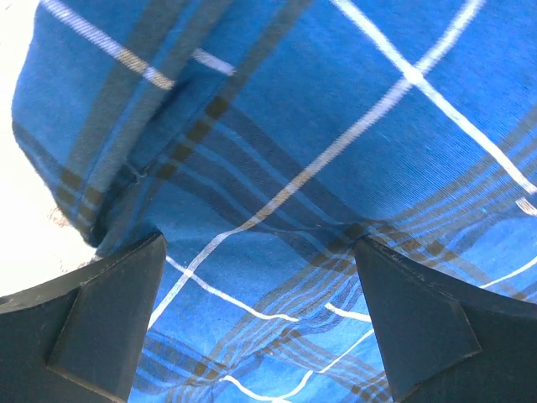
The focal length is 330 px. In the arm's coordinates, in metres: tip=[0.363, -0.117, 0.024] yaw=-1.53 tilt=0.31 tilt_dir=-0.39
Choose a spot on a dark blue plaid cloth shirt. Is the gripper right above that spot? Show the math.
Dark blue plaid cloth shirt: pixel (336, 168)
Spot straight below the gripper: (258, 244)
Offset right in the picture ≈ 0.027 m
Offset up in the picture ≈ 0.042 m
Picture right, in the arm's axes = (cos(yaw), sin(yaw)) = (cos(-1.53), sin(-1.53)) = (0.041, -0.999)
Picture up, in the arm's axes = (-sin(yaw), cos(yaw)) = (0.999, 0.041)
Move = offset right * picture right + offset up * picture up = 0.027 * (0.041, -0.999) + 0.042 * (0.999, 0.041) = (0.043, -0.025) m
Target = tip + move = (0.363, -0.117) + (0.043, -0.025) = (0.406, -0.142) m
Length of the move = sqrt(0.043^2 + (-0.025)^2) = 0.050 m
Lined up (within 0.02 m)? 0.050 >= 0.02, so no
